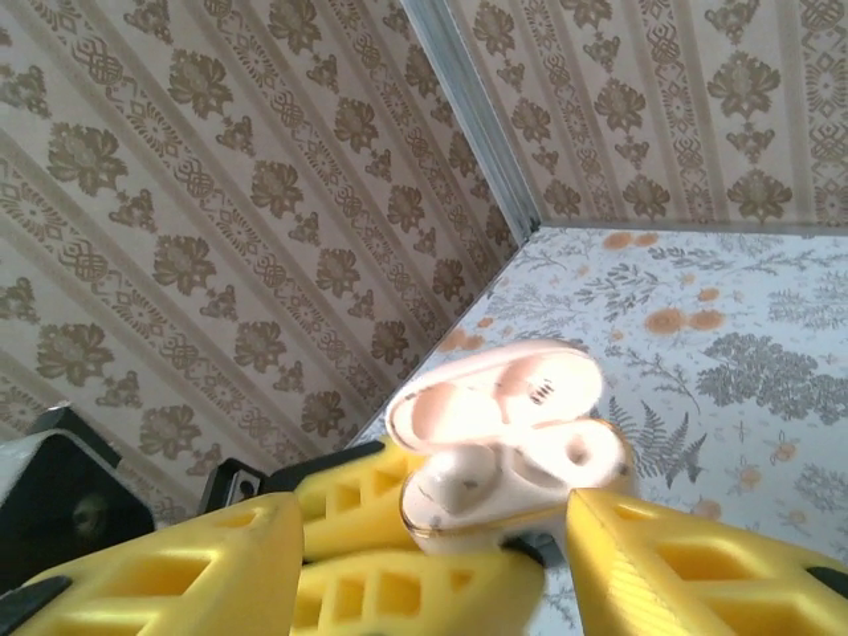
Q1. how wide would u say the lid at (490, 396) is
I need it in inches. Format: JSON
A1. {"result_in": 0.9}

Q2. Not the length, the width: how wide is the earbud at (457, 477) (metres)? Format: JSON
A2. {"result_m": 0.017}

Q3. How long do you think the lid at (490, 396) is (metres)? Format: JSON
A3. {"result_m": 0.053}

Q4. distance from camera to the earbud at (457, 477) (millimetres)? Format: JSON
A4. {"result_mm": 111}

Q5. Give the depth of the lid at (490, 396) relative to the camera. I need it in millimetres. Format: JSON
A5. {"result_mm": 131}

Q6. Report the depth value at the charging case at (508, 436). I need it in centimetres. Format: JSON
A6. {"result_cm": 12.5}

